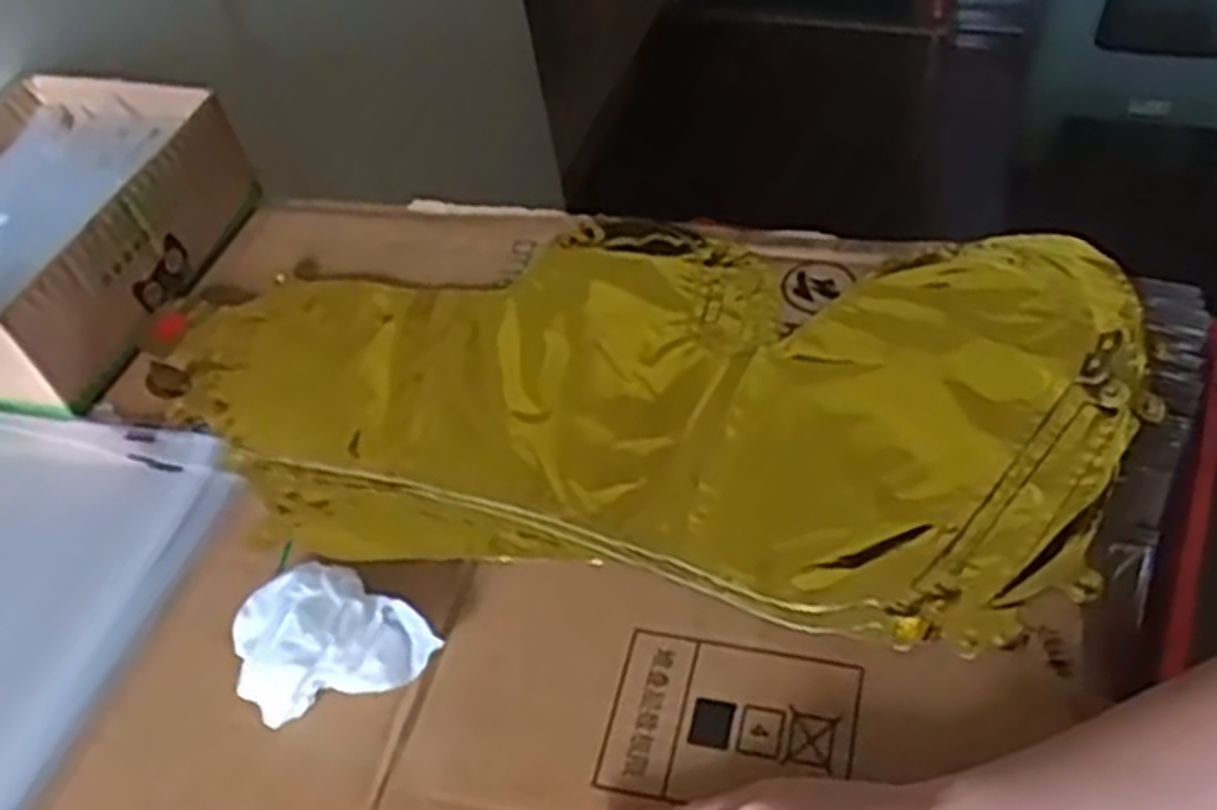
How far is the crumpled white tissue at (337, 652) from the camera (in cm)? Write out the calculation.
Edges: (236, 692), (433, 627)
Actual span: about 8.0 cm
Span in the image = sqrt((433 - 236)^2 + (692 - 627)^2) = 207 px
Focal length: about 1130 px
Distance from the camera = focal length * actual span / span in the image = 1130 * 8.0 / 207 = 43.7 cm
